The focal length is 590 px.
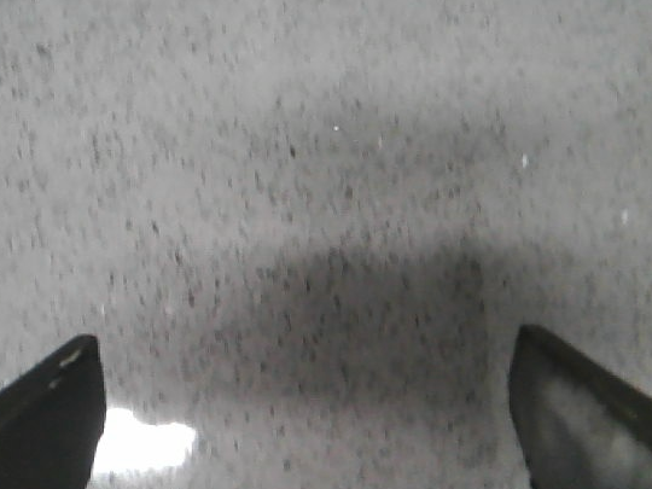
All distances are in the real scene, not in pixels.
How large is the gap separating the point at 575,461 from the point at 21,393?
0.084 metres

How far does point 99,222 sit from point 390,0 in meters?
0.145

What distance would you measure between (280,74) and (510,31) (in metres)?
0.099

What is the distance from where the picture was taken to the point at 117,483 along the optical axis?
0.679 feet

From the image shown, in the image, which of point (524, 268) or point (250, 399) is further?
point (524, 268)

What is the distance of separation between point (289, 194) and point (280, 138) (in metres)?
0.023

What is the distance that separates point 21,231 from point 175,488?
0.105 meters

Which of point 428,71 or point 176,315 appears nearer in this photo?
point 176,315

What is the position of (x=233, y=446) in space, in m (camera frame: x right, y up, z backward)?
(-0.033, -0.071, -0.214)

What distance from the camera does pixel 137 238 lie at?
0.216m

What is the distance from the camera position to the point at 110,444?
0.208m

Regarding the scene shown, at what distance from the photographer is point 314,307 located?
0.224 meters

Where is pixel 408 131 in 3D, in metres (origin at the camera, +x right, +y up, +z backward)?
(0.033, 0.045, -0.237)

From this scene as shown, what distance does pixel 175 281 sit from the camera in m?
0.217

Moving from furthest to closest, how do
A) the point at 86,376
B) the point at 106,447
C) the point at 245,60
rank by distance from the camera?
the point at 245,60, the point at 106,447, the point at 86,376

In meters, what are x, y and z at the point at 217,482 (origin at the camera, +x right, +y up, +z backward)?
(-0.038, -0.083, -0.212)

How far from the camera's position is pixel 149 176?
8.63 inches

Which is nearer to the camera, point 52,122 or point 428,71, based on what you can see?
point 52,122

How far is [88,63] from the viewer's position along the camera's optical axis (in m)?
0.220

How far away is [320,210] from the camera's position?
0.748 ft

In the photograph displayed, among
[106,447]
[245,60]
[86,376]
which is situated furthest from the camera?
[245,60]

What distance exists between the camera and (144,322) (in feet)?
0.701

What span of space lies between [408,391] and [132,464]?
0.101 m
